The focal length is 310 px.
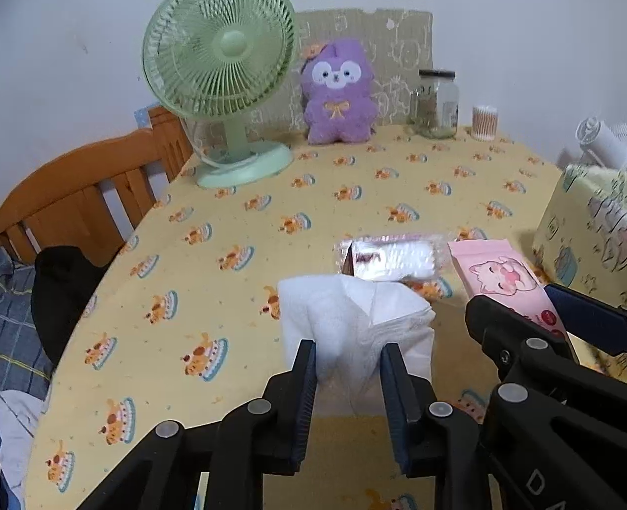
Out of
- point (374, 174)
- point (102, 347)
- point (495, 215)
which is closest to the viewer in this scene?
point (102, 347)

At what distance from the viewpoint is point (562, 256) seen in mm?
187

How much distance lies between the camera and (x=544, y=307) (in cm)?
10.8

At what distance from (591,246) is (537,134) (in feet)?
2.313

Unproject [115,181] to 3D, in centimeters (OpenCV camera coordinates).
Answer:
(-50.6, -19.1, 64.3)

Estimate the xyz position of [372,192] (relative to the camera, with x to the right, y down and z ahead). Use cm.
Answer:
(7.2, -7.8, 37.2)

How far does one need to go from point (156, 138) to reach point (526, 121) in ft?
2.969

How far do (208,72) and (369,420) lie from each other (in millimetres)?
388

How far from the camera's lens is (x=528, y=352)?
0.204 feet

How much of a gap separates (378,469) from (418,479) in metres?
0.022

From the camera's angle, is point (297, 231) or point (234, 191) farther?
point (234, 191)

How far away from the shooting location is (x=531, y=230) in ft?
0.893

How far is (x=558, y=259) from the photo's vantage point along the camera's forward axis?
0.192 metres

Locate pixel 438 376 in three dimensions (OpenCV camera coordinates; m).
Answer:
(0.077, 0.076, 0.169)

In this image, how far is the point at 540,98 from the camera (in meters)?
0.556

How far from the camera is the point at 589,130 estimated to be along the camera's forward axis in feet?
1.551

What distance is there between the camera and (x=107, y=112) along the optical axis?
1.820ft

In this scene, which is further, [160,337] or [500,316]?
[160,337]

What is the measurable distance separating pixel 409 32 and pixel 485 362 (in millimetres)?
649

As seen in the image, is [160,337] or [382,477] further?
[160,337]

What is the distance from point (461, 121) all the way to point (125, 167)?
2.663 feet

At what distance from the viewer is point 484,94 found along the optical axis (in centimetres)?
57.5

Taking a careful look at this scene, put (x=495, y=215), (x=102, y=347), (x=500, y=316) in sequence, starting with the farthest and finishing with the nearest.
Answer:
(x=495, y=215), (x=102, y=347), (x=500, y=316)
